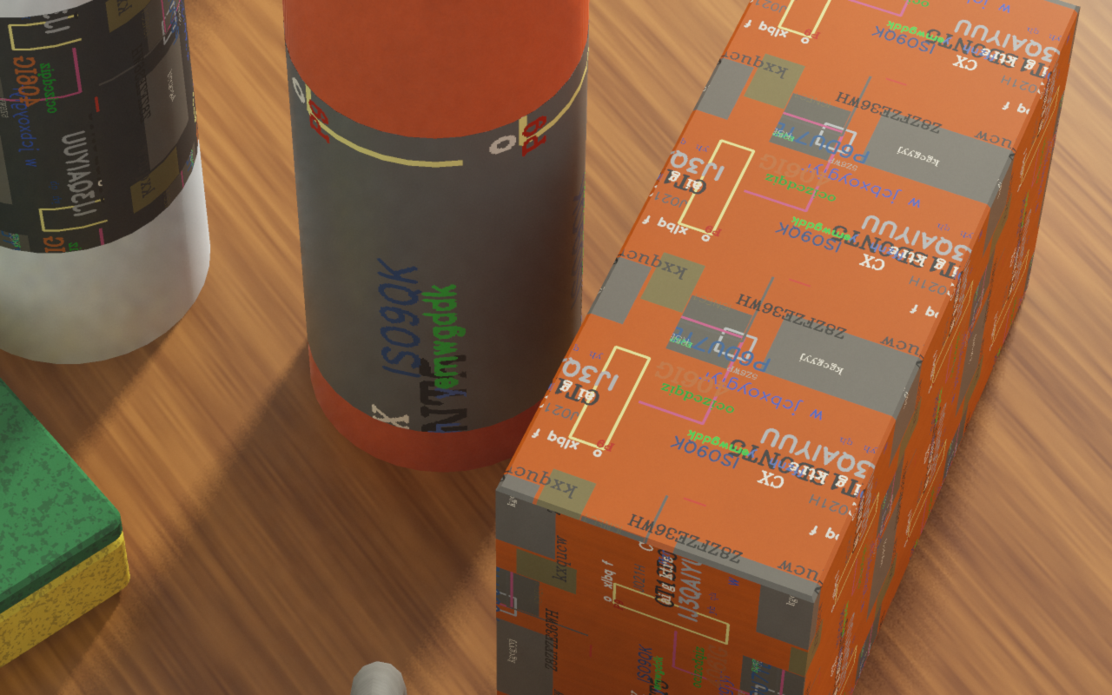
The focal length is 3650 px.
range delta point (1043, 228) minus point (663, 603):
0.152 meters.
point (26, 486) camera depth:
0.756 meters.
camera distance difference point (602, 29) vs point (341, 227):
0.134 meters.
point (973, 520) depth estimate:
0.784 meters.
